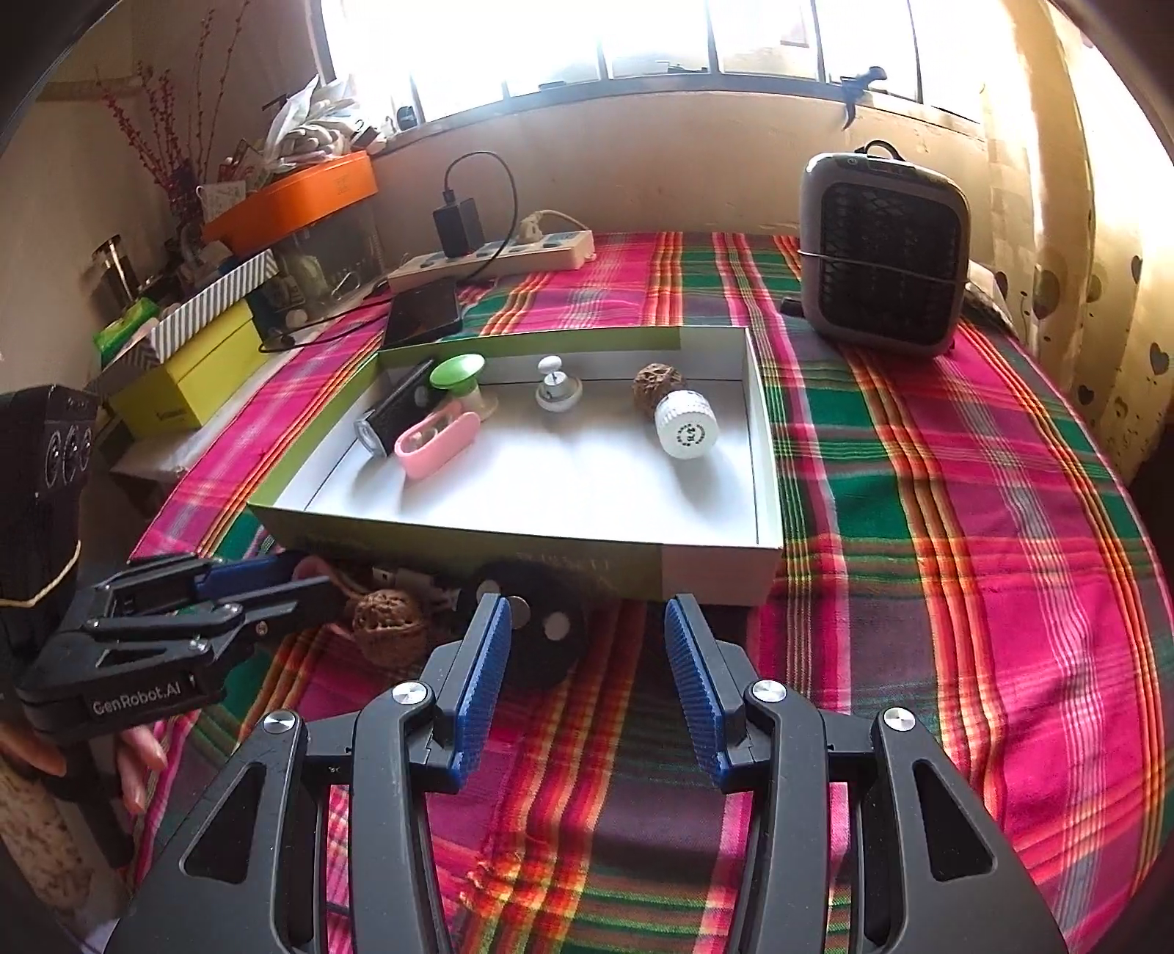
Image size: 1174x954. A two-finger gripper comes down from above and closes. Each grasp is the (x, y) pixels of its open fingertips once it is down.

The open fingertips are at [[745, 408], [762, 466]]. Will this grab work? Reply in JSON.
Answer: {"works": false, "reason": "misses"}

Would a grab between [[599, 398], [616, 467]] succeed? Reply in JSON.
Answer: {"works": false, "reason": "misses"}

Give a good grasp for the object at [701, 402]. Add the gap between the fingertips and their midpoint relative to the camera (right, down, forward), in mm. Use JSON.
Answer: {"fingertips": [[635, 419], [714, 480]], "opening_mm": 57, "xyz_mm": [41, -21, 206]}

